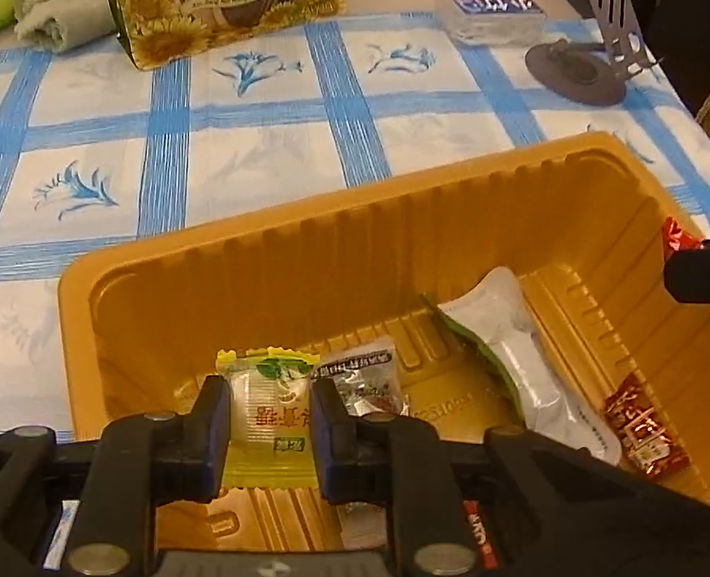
**Question:** Is the camera more than 0.8 m away from the phone stand at column 594, row 51?
Options: Yes | No
**Answer:** No

**Question:** Taking the spot at column 27, row 323 as the reference, how far behind it is the small box at column 495, row 12 in depth?
Options: 0.419 m | 0.101 m | 0.162 m | 0.260 m
**Answer:** 0.162 m

**Question:** Which is the far one, the yellow-green candy packet at column 269, row 423 or the spot at column 678, row 34?
Options: the spot at column 678, row 34 | the yellow-green candy packet at column 269, row 423
**Answer:** the spot at column 678, row 34

**Question:** I need to know: is the spot at column 15, row 521 over 0.2 m from the camera?
Options: Yes | No
**Answer:** No

**Question:** Looking at this photo, is the spot at column 359, row 12 farther from the camera than the red packet at column 645, row 431?
Options: No | Yes
**Answer:** Yes

**Question:** camera to the orange tray at column 463, row 206 distance pls
Options: 0.260 m | 0.142 m | 0.882 m | 0.479 m
**Answer:** 0.260 m

